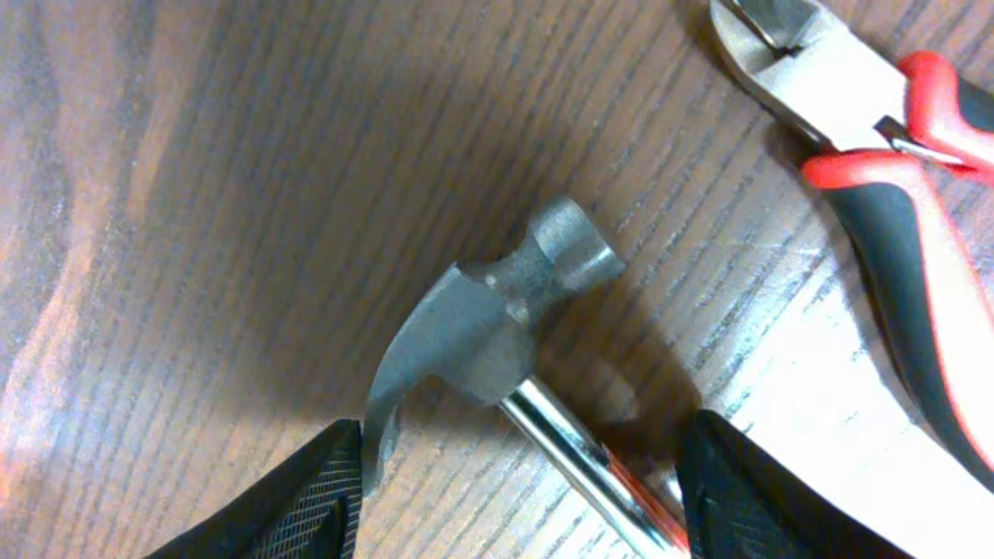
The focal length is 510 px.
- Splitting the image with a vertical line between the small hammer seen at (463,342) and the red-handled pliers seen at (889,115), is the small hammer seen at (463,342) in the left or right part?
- left
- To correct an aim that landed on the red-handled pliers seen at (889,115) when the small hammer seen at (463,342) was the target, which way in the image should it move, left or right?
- left
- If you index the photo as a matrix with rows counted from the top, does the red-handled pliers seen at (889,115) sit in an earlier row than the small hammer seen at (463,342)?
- yes
